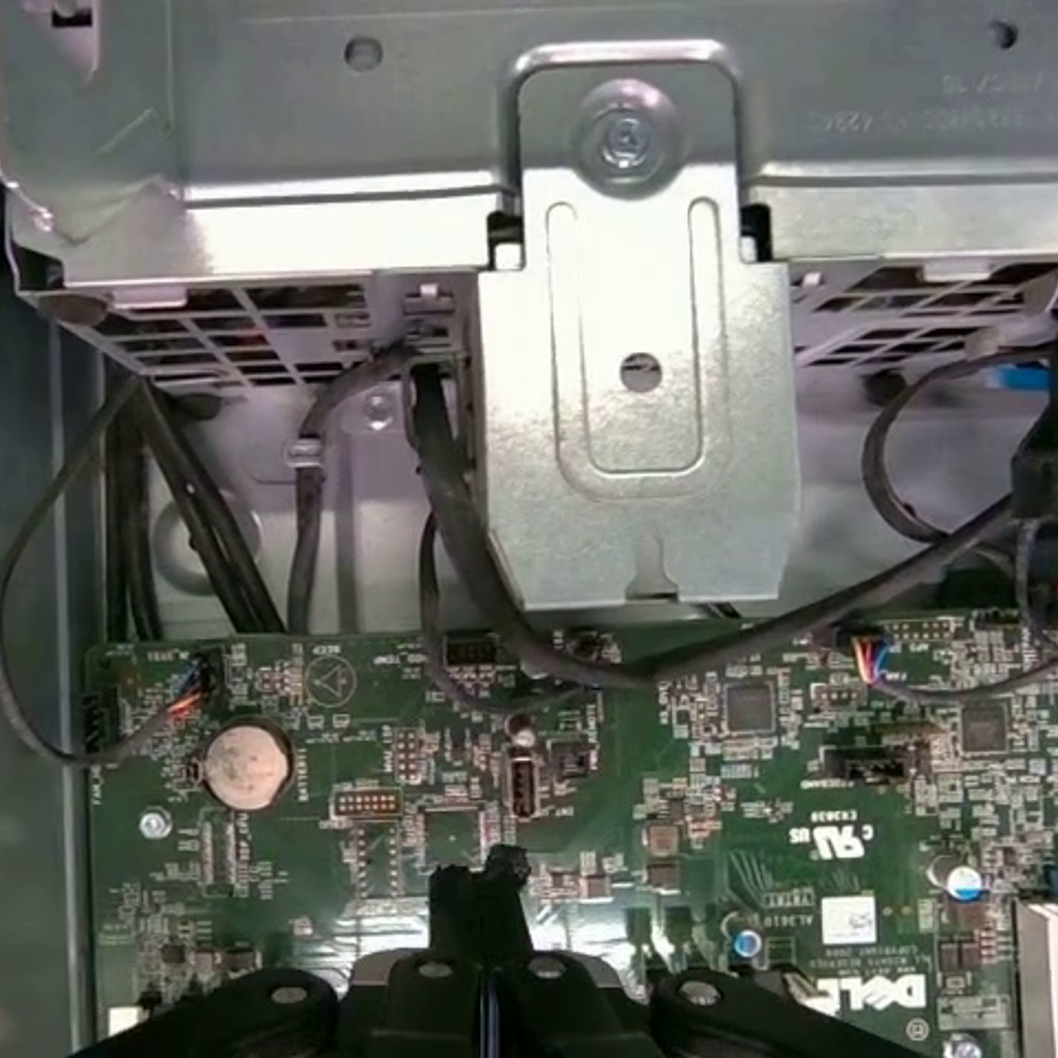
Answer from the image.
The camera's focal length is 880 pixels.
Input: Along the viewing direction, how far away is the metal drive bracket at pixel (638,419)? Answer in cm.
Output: 13.5 cm
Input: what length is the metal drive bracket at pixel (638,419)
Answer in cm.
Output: 8.6 cm
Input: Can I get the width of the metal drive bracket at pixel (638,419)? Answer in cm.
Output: 4.8 cm
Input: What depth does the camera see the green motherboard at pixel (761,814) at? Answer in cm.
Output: 21.6 cm
